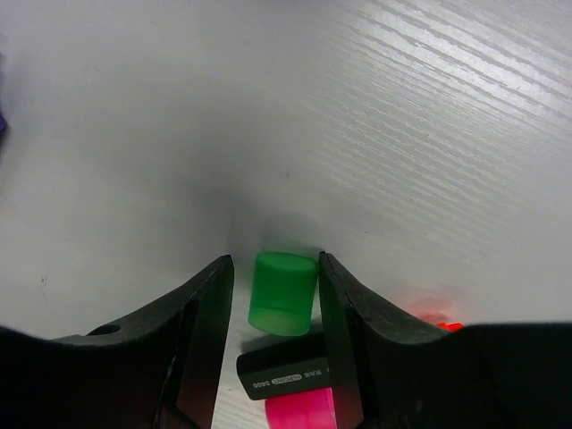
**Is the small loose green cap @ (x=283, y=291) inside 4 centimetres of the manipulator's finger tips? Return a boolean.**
true

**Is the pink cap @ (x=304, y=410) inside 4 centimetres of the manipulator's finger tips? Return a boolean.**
false

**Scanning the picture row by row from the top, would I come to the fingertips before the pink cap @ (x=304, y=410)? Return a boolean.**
true

